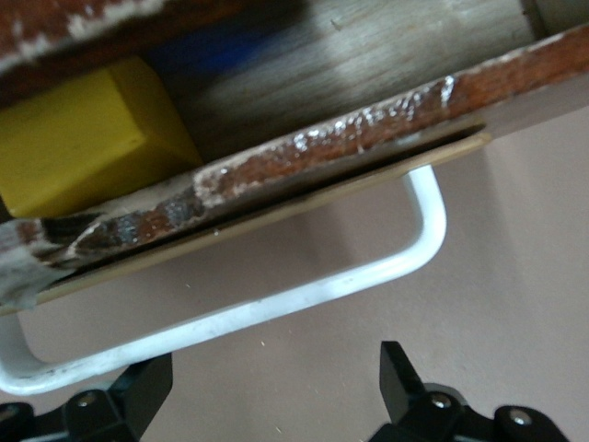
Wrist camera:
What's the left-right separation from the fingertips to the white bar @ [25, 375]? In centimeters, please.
8.6 centimeters to the left
